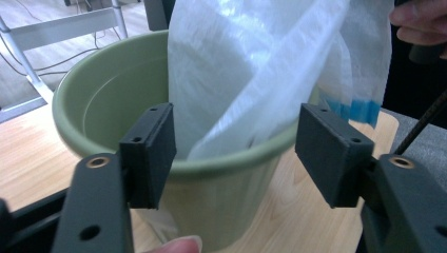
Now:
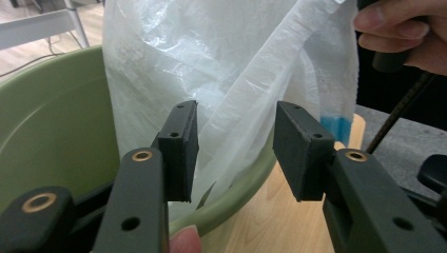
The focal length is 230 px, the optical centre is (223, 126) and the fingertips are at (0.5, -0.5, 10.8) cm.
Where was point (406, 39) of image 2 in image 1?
[440, 33]
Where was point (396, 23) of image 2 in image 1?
[430, 19]
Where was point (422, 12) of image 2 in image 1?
out of view
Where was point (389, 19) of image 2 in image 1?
[422, 15]
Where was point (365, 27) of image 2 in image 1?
[400, 21]
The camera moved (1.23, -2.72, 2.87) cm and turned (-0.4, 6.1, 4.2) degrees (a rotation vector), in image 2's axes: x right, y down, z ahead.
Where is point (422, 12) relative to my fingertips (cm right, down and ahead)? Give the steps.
In image 1: out of view, so can't triangulate
Estimated depth ≈ 14.2 cm
Right of the camera = (x - centre x) * depth / focal length = (422 - 223) * 14.2 / 230 = 12.3 cm
Down from the camera = (y - centre y) * depth / focal length = (12 - 126) * 14.2 / 230 = -7.0 cm
From the fingertips = (right, down, depth) - fingertips = (12.3, -7.0, 14.2) - (0.5, -0.5, 10.8) = (11.8, -6.5, 3.4) cm
Would the fingertips close on that exact spot? no
